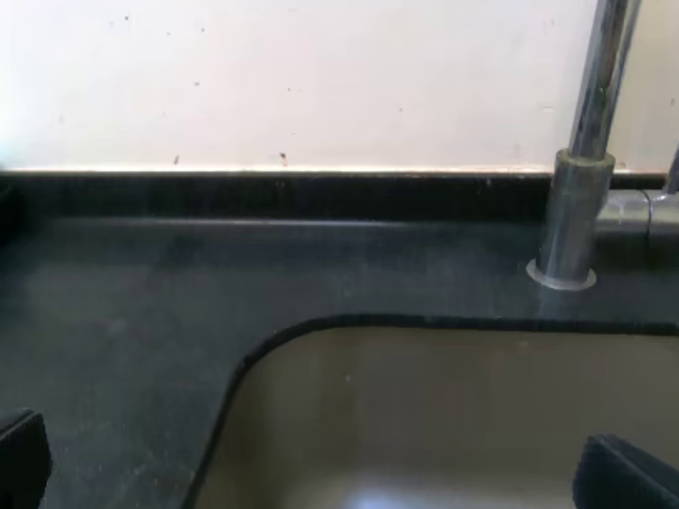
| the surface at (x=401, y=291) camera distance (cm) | 40 |
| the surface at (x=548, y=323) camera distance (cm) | 37 |
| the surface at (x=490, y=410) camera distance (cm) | 39 |
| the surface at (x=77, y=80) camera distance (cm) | 47 |
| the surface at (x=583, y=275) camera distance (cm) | 41 |
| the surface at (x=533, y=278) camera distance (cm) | 42 |
